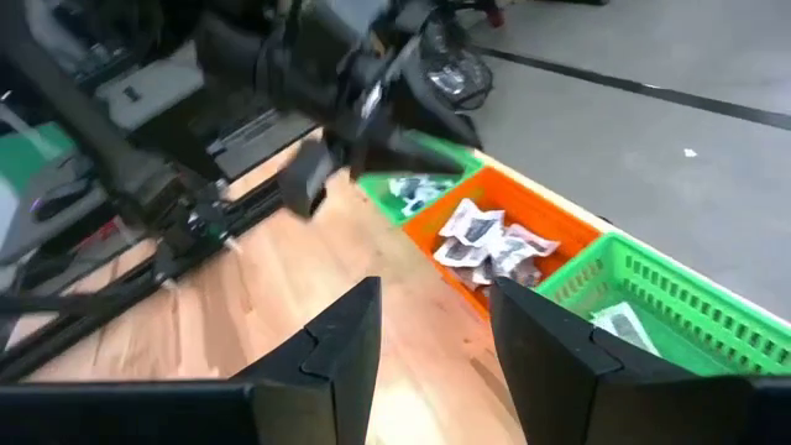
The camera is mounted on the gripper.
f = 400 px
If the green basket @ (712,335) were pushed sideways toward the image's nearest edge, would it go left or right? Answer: right
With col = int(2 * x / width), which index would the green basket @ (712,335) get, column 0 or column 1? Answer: column 1
